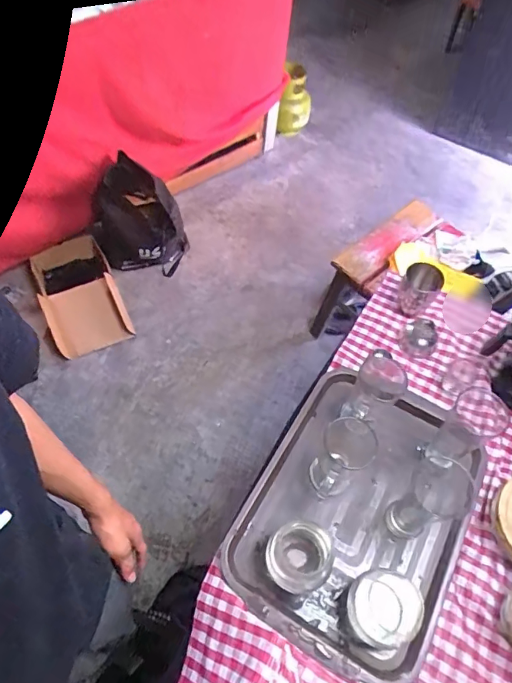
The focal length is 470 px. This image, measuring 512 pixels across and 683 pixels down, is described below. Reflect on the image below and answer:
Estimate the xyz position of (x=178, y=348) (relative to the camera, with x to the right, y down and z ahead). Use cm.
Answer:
(-27.9, 2.4, 166.3)

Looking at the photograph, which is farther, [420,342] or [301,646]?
[420,342]

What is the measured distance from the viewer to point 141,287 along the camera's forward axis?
1.776 m

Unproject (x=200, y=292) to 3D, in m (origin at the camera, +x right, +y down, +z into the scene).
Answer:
(-0.219, -0.196, 1.850)

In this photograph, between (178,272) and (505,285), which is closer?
(505,285)

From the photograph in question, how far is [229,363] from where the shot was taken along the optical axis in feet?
5.314

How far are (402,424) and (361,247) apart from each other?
714mm

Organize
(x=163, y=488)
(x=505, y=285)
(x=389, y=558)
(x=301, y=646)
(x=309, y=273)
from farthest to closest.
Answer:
1. (x=309, y=273)
2. (x=163, y=488)
3. (x=505, y=285)
4. (x=389, y=558)
5. (x=301, y=646)

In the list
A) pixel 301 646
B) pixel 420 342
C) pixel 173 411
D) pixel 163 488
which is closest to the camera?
pixel 301 646

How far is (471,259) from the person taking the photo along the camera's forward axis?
1282 mm

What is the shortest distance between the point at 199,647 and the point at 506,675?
15.90 inches

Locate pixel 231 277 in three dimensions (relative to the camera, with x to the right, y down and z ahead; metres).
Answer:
(-0.097, -0.254, 1.853)

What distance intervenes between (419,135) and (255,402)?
4.919 feet

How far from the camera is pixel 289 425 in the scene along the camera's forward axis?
2.709 ft

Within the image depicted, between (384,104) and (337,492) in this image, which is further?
(384,104)

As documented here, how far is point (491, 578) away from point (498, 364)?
0.367 metres

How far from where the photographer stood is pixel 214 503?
1.352 m

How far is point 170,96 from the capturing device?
1511 millimetres

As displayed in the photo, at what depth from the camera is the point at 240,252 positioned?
1.880 metres

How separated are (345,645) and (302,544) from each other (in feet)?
0.435

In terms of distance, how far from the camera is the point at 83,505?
0.576m

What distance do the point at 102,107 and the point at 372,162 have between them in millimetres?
1252

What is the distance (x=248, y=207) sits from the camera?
1.990 m
